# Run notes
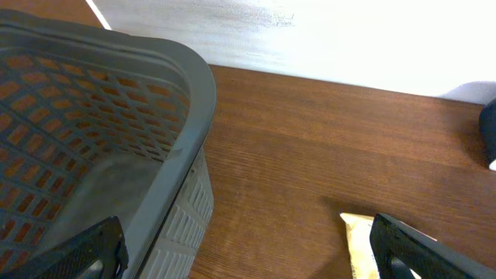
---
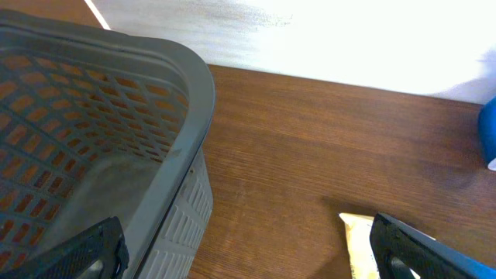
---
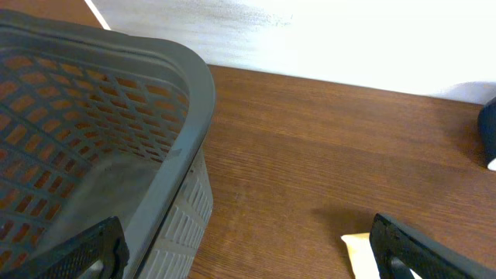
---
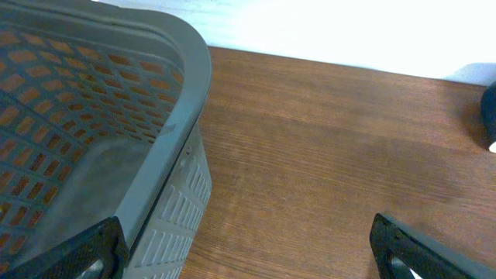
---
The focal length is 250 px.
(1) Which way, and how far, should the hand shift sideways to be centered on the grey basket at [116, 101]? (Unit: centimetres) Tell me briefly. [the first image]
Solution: 15.5 cm left, roughly.
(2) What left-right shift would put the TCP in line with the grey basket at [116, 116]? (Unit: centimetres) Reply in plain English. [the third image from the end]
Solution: 17.0 cm left to line up with the grey basket at [116, 116].
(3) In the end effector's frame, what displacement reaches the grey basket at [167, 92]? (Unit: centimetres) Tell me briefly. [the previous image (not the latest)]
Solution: Approximately 8.0 cm left, 0.5 cm up and 17.4 cm forward.
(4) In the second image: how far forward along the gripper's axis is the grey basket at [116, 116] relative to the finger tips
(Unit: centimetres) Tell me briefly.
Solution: 23.2 cm from the fingertips.
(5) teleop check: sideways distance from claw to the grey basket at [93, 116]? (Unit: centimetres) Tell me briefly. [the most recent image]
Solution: 25.1 cm left.
